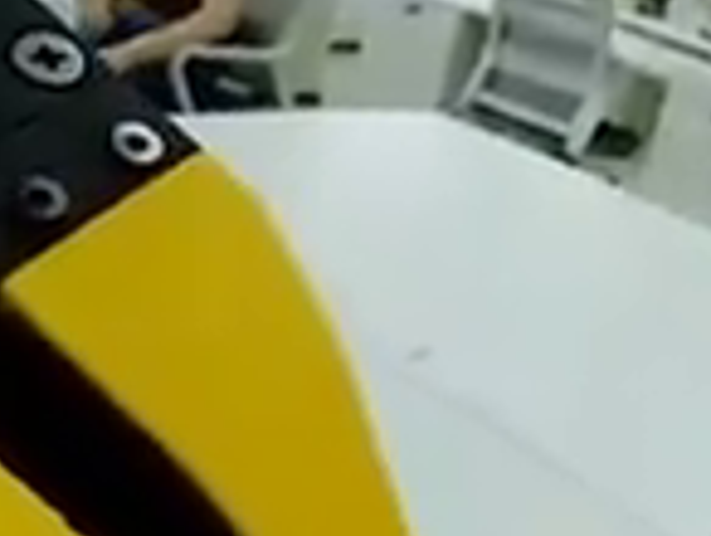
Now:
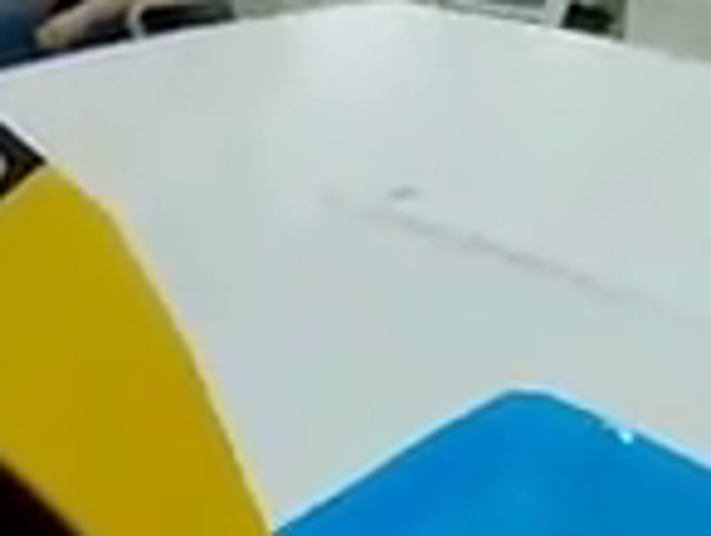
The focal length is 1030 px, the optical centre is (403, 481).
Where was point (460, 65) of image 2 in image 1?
[481, 200]
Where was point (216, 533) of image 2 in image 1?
moved
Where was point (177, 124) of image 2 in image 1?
hidden
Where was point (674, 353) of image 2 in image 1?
out of view
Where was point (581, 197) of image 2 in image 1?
[580, 376]
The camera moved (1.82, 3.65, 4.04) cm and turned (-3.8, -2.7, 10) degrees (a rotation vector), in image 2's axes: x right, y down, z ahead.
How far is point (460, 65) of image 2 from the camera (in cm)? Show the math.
In image 1: (481, 200)
Lens distortion: too large to triangulate
Depth by eye ≈ 82.9 cm
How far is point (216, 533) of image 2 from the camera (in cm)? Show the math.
In image 1: it moved, so can't triangulate
Depth by eye ≈ 6.7 cm
